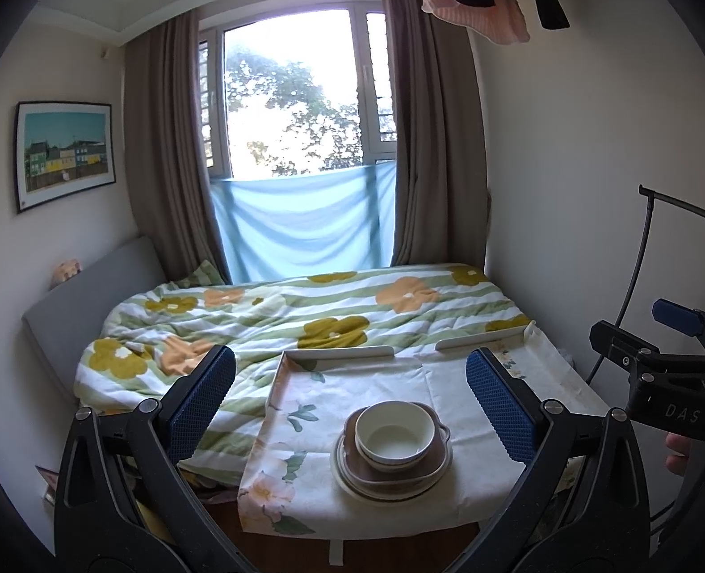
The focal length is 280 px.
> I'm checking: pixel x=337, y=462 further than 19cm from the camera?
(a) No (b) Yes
(b)
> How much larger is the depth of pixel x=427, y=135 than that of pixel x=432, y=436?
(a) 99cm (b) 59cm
(a)
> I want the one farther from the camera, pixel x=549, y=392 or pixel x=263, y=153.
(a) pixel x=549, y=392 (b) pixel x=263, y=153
(b)
